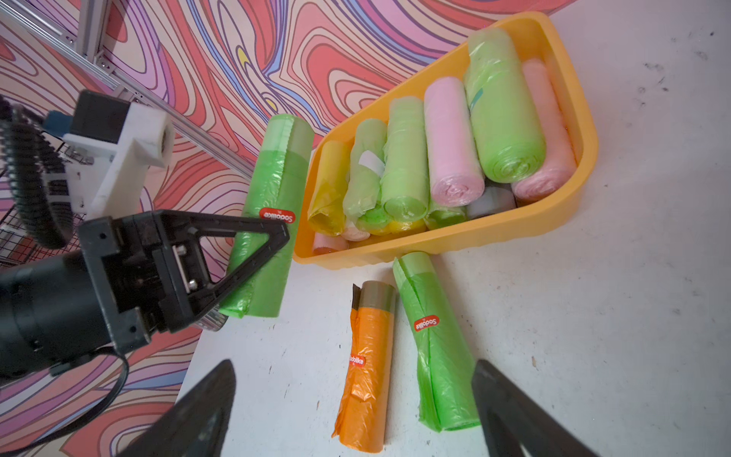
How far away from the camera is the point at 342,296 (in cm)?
37.9

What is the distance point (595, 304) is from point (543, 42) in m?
0.235

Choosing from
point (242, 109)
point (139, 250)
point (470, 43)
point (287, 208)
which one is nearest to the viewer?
point (139, 250)

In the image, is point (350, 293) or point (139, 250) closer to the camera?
point (139, 250)

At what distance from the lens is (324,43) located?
0.483m

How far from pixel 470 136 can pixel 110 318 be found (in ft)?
0.951

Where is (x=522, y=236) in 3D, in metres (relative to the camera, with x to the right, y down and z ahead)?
(0.157, 0.007, 0.237)

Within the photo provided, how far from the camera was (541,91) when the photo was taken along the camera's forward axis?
25.4 cm

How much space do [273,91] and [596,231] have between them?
2.039ft

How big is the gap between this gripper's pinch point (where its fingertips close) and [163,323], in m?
0.122

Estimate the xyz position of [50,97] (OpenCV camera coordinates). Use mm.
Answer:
(-641, -259, 542)

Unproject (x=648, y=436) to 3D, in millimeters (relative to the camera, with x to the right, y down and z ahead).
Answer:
(184, 121, 159)

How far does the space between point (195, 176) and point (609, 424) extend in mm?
881

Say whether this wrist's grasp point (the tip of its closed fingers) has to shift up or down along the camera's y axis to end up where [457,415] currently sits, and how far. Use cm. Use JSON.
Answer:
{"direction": "down", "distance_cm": 8.1}

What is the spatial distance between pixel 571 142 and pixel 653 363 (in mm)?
165

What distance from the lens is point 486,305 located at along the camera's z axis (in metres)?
0.249

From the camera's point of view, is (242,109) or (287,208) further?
(242,109)

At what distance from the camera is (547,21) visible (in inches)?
9.94

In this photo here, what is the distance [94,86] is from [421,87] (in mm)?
751

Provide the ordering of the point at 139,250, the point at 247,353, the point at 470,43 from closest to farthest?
the point at 139,250 → the point at 470,43 → the point at 247,353

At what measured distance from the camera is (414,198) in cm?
25.5

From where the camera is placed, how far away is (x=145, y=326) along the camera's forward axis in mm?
135

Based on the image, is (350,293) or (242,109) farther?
(242,109)

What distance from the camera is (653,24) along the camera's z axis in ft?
0.846

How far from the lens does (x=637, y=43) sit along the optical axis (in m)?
0.260

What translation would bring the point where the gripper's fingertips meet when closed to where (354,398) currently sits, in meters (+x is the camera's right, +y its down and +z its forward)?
(0.001, 0.109, 0.161)

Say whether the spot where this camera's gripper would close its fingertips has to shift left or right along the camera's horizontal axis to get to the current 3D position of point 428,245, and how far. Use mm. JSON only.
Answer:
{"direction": "right", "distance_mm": 76}
